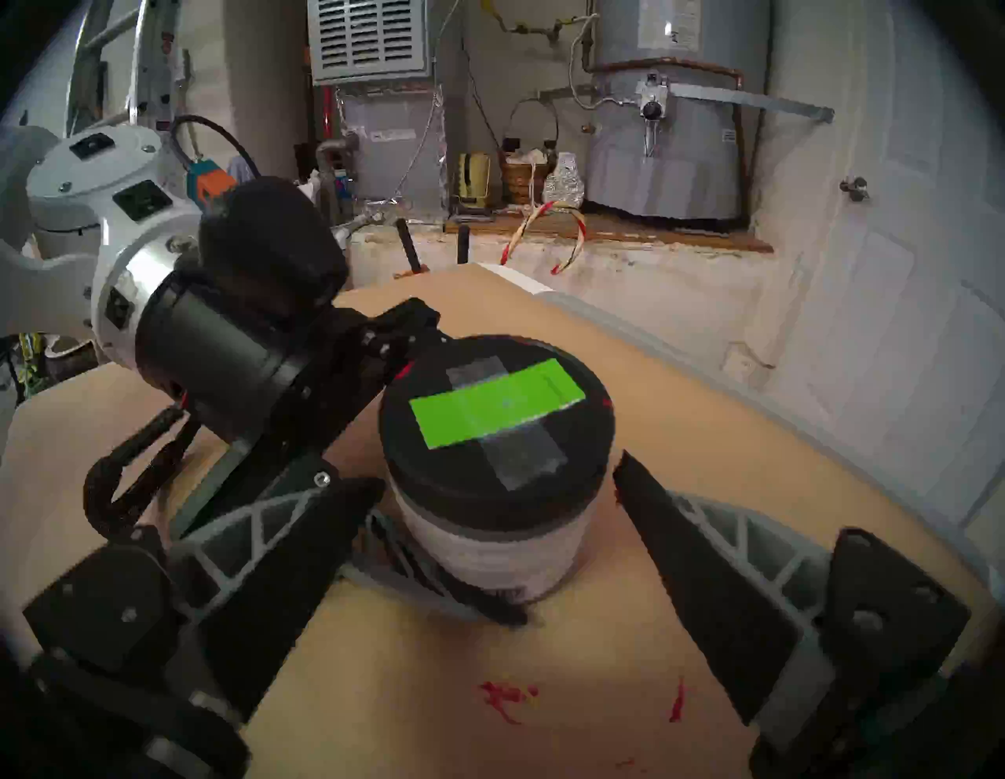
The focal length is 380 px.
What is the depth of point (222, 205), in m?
0.090
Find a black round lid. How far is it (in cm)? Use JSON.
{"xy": [452, 482], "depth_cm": 9.8}
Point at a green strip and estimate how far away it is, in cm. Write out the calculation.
Pixel: (507, 401)
Endpoints: (419, 426), (573, 381)
Apparent span = sqrt((573 - 419)^2 + (426 - 381)^2) = 160 px
Real span ≈ 5.1 cm
Distance = focal length * real span / apparent span = 380 * 5.1 / 160 = 12.1 cm
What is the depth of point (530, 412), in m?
0.115
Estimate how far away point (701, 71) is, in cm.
97.3
